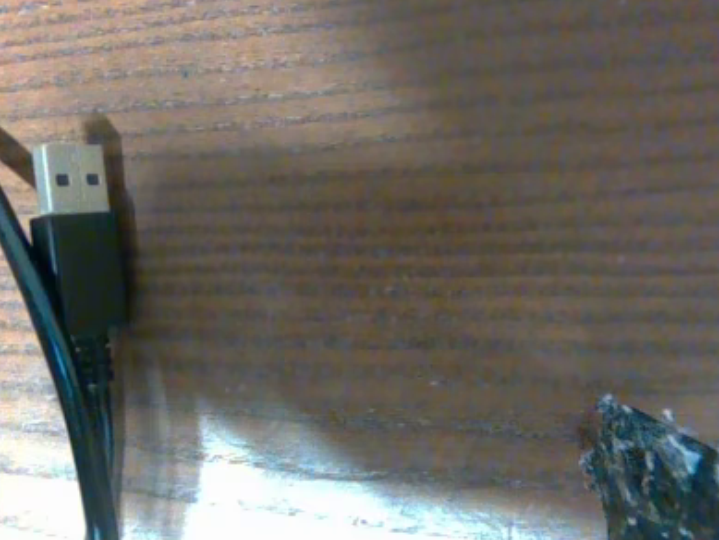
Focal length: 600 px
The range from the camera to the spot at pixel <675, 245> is 10.4 centimeters.
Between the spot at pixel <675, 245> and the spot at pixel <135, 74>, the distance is 9.8 centimeters.
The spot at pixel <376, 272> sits 10.8 centimeters from the camera.
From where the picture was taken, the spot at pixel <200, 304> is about 11.0 centimeters away.
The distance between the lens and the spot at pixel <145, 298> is 11.1 centimeters.
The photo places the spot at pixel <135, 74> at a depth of 10.8 centimeters.
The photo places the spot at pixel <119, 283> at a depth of 10.8 centimeters.
